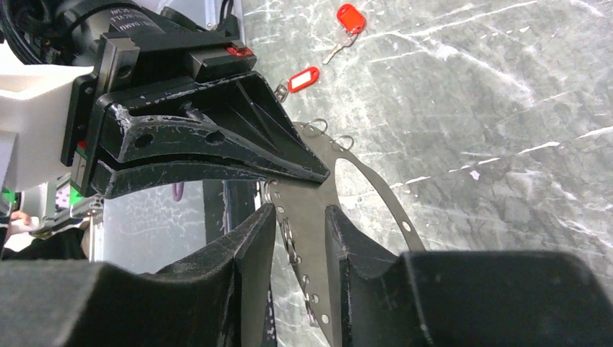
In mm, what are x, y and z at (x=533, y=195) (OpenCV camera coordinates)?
(173, 18, 243)

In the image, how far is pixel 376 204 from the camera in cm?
32.1

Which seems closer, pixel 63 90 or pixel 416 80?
pixel 63 90

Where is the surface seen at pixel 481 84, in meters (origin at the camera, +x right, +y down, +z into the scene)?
(0.150, -0.077, 0.276)

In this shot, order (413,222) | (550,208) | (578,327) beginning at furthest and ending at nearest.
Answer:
(413,222)
(550,208)
(578,327)

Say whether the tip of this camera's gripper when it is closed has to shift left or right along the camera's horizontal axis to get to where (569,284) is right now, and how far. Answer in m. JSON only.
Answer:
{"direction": "right", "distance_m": 0.032}

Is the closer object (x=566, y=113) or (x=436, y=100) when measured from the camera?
(x=566, y=113)

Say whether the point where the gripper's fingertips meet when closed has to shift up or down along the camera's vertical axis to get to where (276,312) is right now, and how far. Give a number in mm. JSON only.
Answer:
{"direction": "down", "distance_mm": 151}

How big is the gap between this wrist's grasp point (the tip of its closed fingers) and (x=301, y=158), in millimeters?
51

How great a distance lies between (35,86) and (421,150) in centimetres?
27.9

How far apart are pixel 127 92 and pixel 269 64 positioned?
346mm

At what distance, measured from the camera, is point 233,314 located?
7.0cm

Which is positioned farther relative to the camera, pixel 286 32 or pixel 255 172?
pixel 286 32

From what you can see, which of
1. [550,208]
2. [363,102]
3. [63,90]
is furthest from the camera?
[363,102]

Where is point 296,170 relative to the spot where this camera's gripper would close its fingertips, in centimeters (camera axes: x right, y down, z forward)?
(-0.3, -2.0, 3.6)

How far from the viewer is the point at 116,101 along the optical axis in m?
0.117

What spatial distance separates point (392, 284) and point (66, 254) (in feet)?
3.699

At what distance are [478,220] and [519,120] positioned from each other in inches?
3.48

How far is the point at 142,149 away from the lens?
12.8 cm

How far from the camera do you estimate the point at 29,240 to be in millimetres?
900

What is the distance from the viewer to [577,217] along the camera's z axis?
0.226m

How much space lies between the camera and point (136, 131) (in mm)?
118

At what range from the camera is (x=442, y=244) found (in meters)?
0.278

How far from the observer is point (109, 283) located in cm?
3.3

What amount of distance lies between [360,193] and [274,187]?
0.553 feet

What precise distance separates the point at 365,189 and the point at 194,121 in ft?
0.735

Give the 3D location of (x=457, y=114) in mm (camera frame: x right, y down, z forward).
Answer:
(133, -52, 285)
